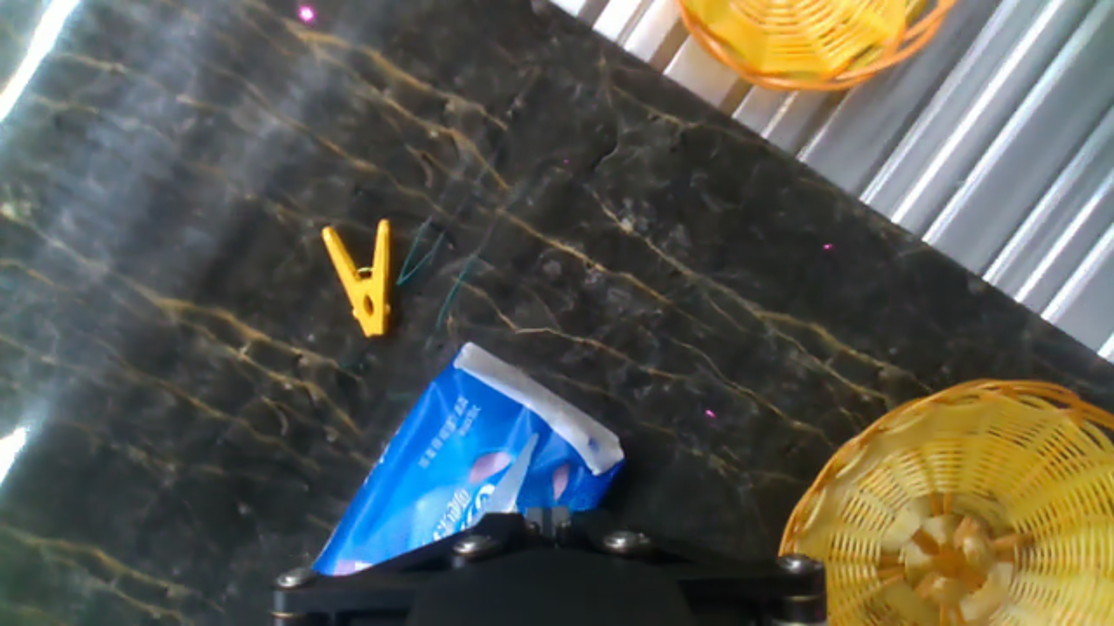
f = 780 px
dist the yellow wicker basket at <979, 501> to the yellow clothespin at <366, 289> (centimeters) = 33.2
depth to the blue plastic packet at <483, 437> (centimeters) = 36.0
